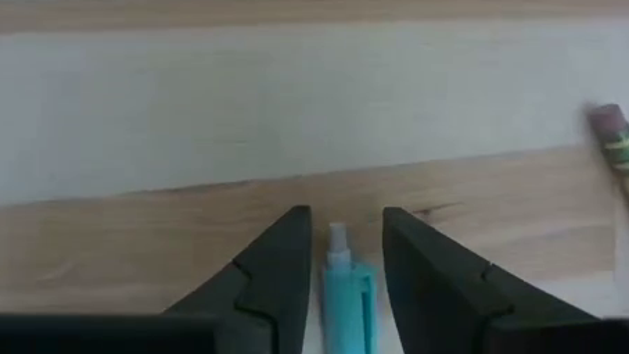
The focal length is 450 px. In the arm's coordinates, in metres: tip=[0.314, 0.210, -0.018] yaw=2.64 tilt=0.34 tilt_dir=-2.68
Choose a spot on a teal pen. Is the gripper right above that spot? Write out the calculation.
Teal pen: pixel (342, 301)
Spot straight below the gripper: (346, 221)
Error right in the picture ~ -0.002 m
Error up in the picture ~ -0.018 m
Picture right, in the arm's axes = (cos(yaw), sin(yaw)) = (cos(2.64), sin(2.64)) = (-0.877, 0.481)
Picture up, in the arm's axes = (-sin(yaw), cos(yaw)) = (-0.481, -0.877)
Move = error right * picture right + error up * picture up = -0.002 * (-0.877, 0.481) + (-0.018) * (-0.481, -0.877) = (0.010, 0.015) m
Target = tip + move = (0.314, 0.210) + (0.010, 0.015) = (0.324, 0.225) m
Length of the move = sqrt(0.010**2 + 0.015**2) = 0.018 m
Lined up (within 0.02 m)? 0.018 < 0.02, so yes
